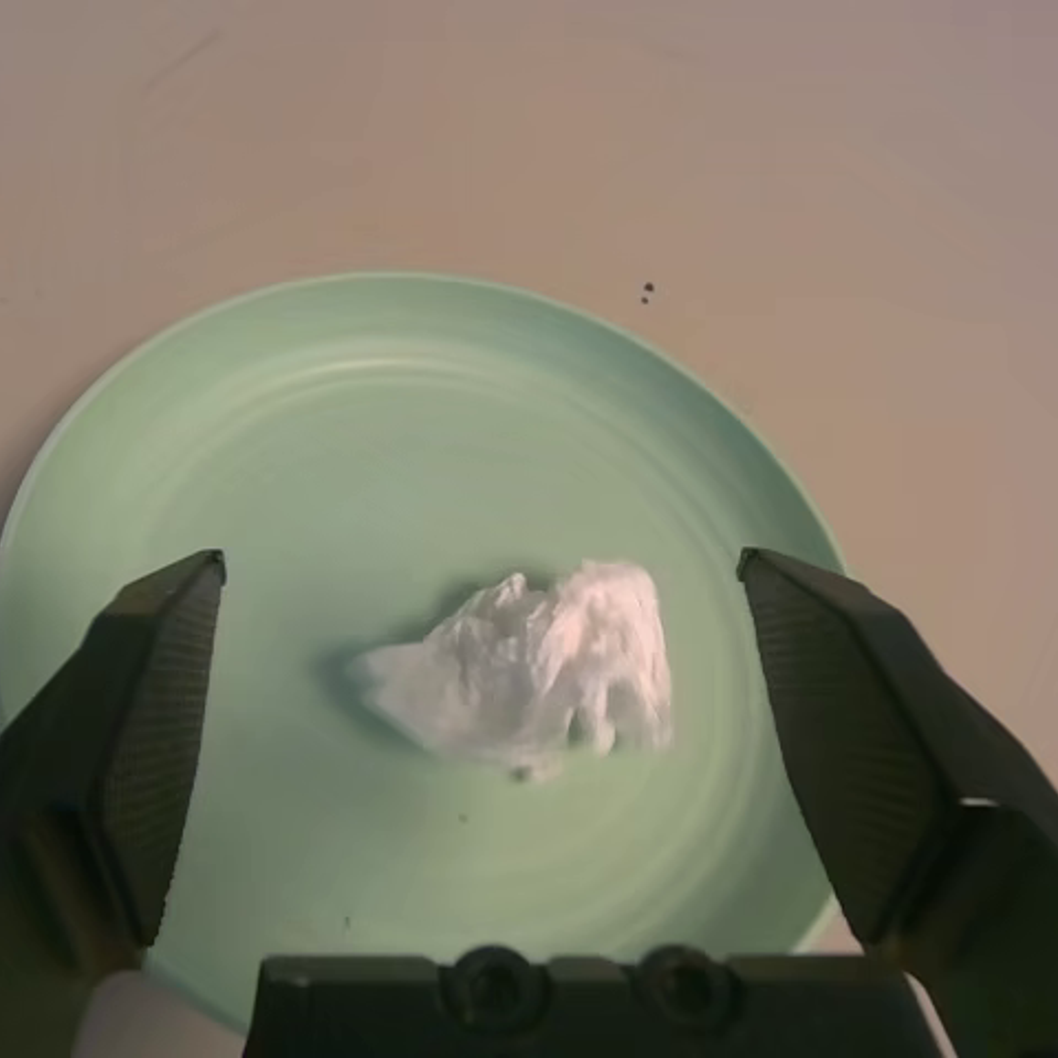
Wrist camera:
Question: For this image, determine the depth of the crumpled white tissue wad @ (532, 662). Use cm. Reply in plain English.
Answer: Along the camera's viewing axis, the crumpled white tissue wad @ (532, 662) is 19.2cm out.

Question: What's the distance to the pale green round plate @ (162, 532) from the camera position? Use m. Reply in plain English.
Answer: The camera is separated from the pale green round plate @ (162, 532) by 0.204m.

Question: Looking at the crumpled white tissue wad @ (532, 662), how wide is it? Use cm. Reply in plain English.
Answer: Width-wise, the crumpled white tissue wad @ (532, 662) comes in at 4.6cm.

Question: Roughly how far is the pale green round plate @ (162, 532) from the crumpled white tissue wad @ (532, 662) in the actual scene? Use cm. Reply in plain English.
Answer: Straight-line distance, the pale green round plate @ (162, 532) to the crumpled white tissue wad @ (532, 662): 9.1cm.

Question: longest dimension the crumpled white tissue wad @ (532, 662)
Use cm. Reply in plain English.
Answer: The estimate for the length of the crumpled white tissue wad @ (532, 662) is 7.1cm.

